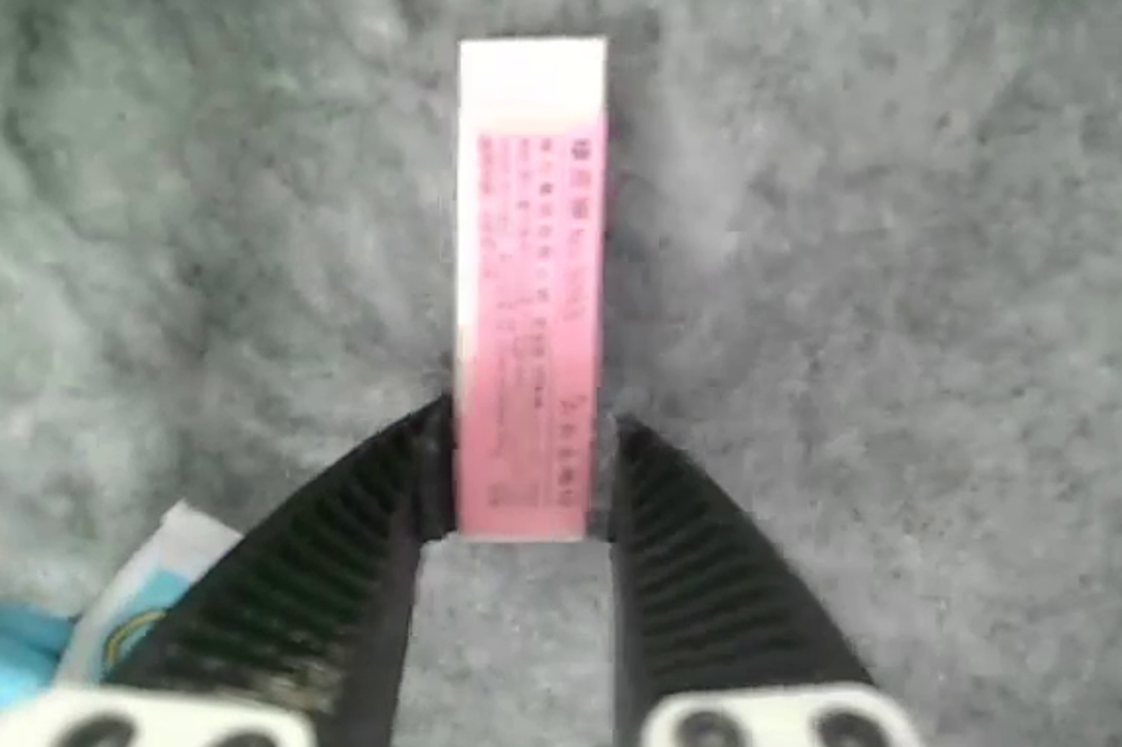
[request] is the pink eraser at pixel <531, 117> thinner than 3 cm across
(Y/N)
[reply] Y.
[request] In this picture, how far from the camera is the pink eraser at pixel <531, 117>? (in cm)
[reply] About 10.2 cm.
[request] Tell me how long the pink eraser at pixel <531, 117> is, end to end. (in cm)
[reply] That's around 6.5 cm.
